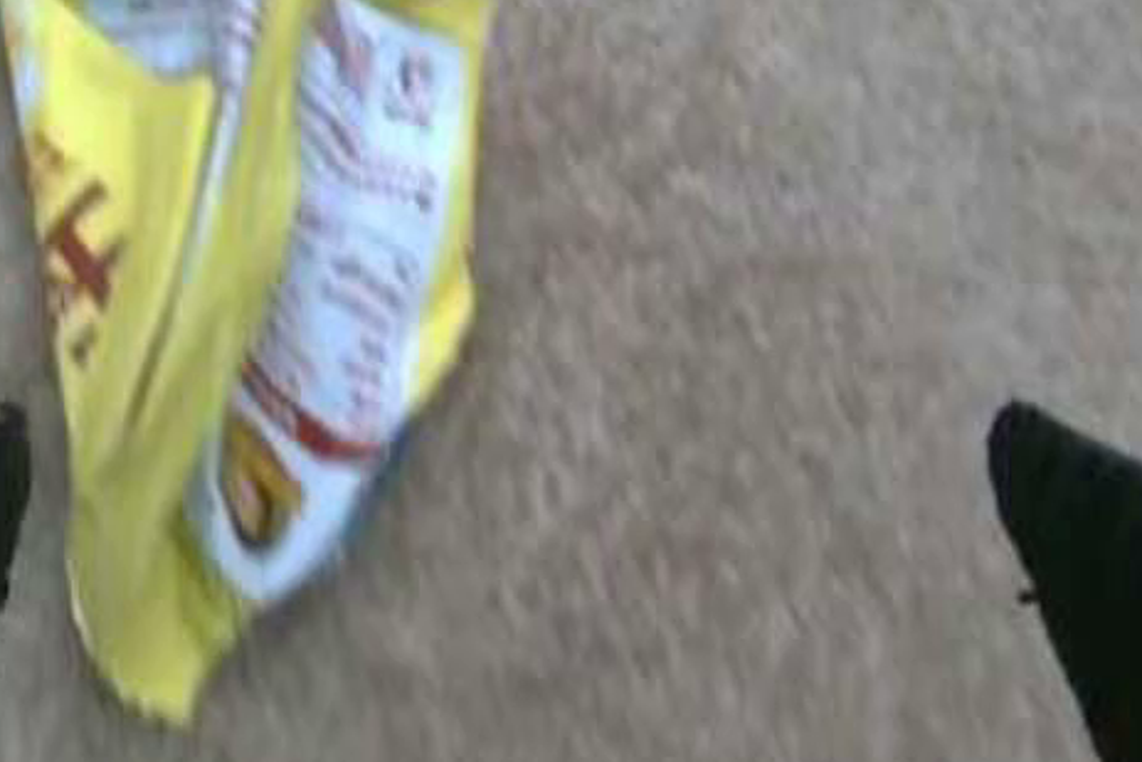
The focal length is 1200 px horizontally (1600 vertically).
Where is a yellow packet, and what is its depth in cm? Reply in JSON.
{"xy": [242, 87], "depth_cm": 17.4}
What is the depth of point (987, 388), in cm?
23.8
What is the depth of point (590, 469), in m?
0.198
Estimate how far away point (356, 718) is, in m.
0.170
